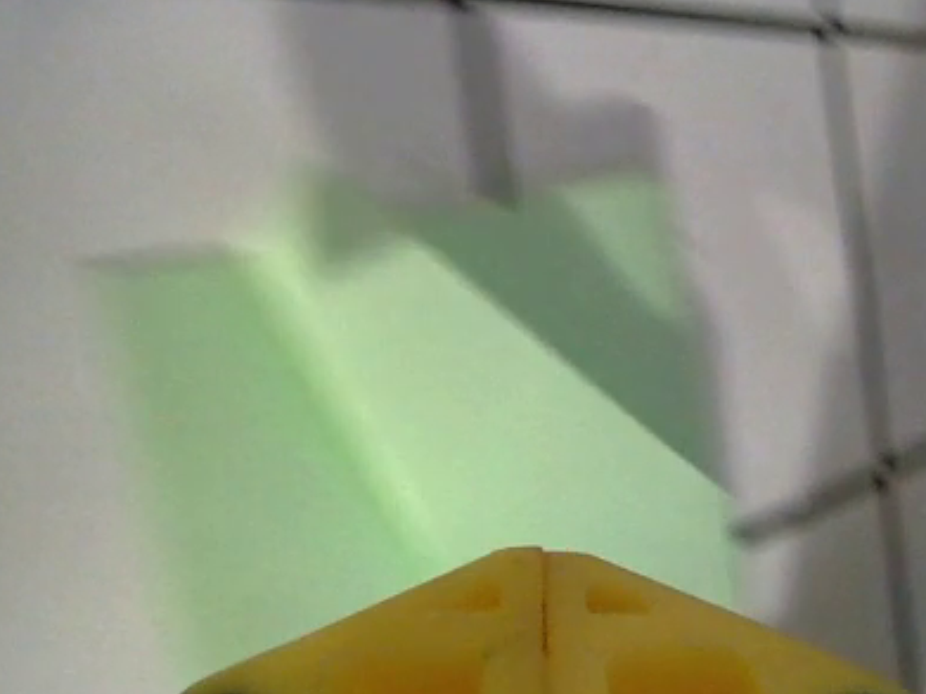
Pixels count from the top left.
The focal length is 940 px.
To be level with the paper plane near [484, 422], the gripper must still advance 0.05 metres.
